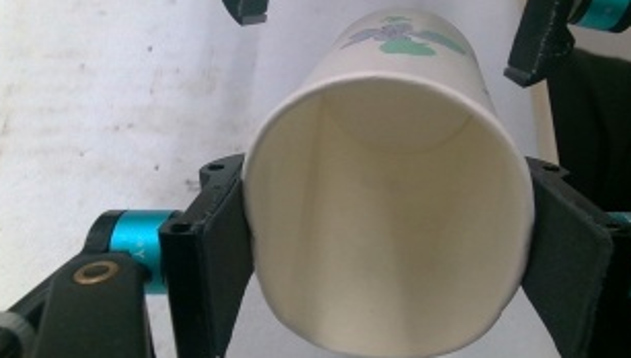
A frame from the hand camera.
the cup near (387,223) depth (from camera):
5.0 in
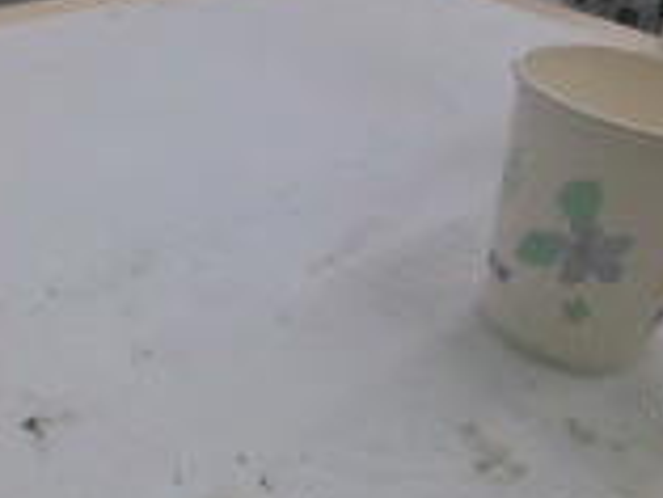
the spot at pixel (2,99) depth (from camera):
14.9 in
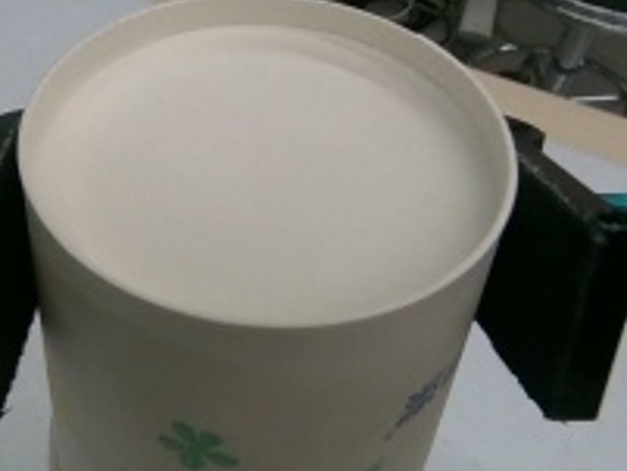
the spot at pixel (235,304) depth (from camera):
2.9 in
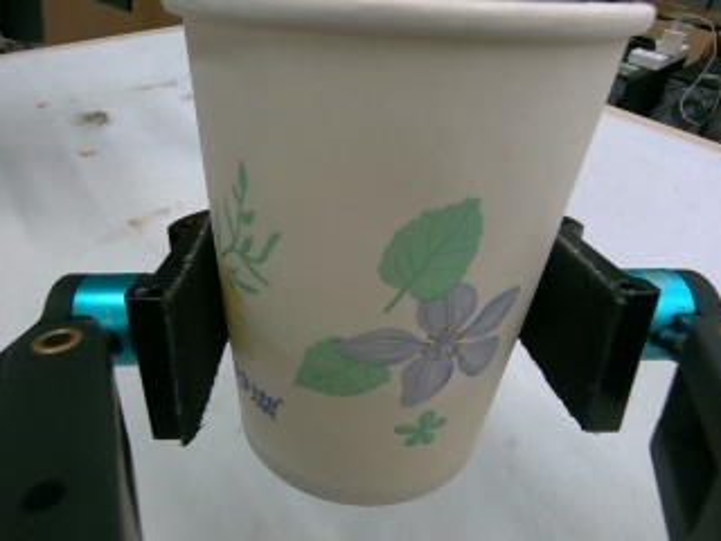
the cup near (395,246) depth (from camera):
2.5 in
